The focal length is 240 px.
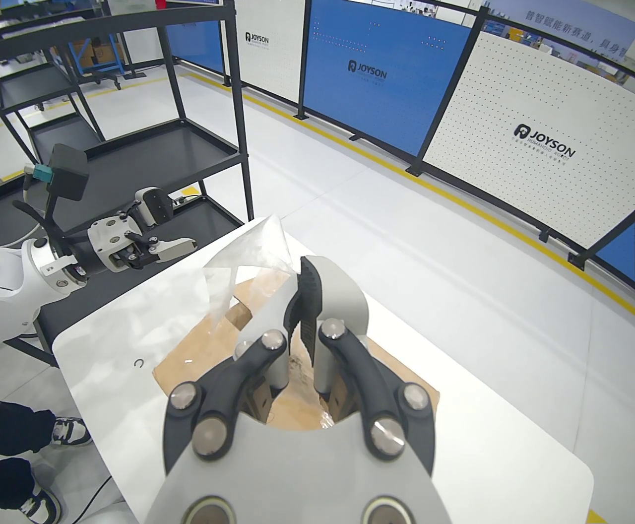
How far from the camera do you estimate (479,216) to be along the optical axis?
1868 mm

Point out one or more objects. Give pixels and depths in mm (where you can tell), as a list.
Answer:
- teal plug (43, 174): 214 mm
- clear plastic film (250, 258)

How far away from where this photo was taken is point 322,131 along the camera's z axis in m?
2.490

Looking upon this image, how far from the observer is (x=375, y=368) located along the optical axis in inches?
2.84

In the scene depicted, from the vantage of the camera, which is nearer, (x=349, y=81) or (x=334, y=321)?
(x=334, y=321)

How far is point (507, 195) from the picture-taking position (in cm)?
181.5

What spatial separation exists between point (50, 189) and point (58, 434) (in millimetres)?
1013

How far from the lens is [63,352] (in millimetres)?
445

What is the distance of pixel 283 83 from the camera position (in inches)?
99.38

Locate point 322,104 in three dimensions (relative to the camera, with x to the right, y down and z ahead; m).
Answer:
(0.155, -1.656, 2.413)

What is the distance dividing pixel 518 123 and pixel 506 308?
129.9 cm

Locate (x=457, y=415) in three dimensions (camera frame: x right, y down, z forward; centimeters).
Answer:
(28.7, 28.8, 44.2)

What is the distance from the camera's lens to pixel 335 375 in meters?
0.083

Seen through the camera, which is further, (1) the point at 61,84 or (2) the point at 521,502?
(1) the point at 61,84

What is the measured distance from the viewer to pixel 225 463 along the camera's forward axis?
0.052 meters

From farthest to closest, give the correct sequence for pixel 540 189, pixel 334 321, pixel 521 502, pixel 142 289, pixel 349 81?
pixel 349 81
pixel 540 189
pixel 142 289
pixel 521 502
pixel 334 321

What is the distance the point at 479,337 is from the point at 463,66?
72.55 inches

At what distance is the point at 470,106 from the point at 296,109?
1.842m
